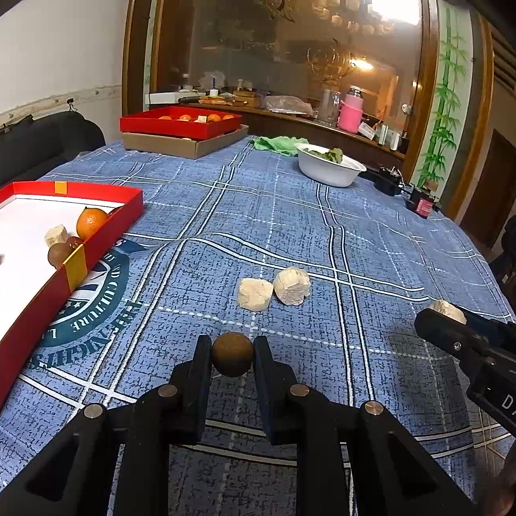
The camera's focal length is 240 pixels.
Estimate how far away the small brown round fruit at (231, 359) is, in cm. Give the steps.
Physical size ≈ 2.2 cm
Endpoints: (230, 377), (234, 332)
Apparent size = √((234 − 230)² + (377 − 332)²) = 45 px
Depth = focal length × physical size ÷ apparent size = 240 × 2.2 ÷ 45 = 11.7 cm
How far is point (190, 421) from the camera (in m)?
0.07
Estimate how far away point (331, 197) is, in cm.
35.5
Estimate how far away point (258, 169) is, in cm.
40.7
